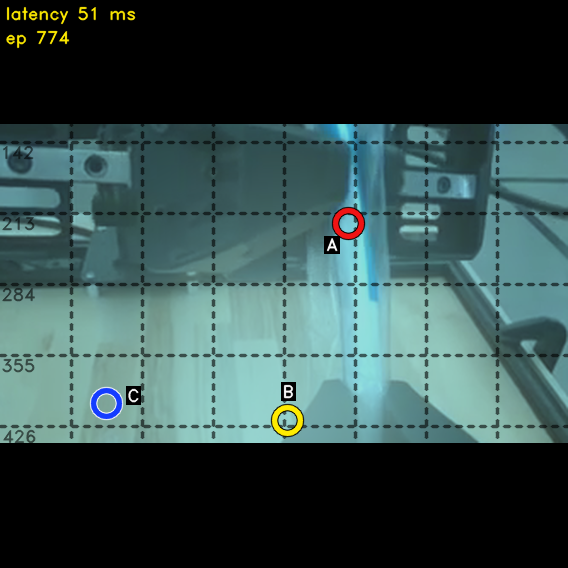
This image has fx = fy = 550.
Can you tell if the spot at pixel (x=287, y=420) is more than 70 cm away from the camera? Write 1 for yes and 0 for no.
0
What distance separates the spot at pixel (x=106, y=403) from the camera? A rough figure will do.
48 cm
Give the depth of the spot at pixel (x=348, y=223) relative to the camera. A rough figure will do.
11 cm
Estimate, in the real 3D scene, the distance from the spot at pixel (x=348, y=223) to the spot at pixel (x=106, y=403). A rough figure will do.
42 cm
